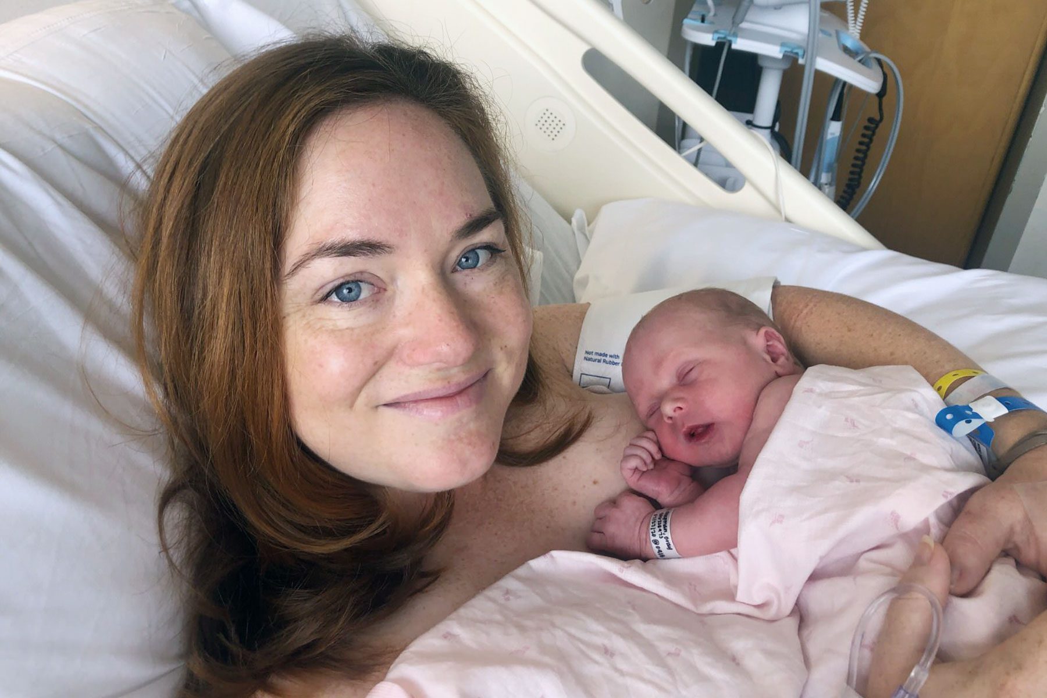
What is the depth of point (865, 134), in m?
1.013
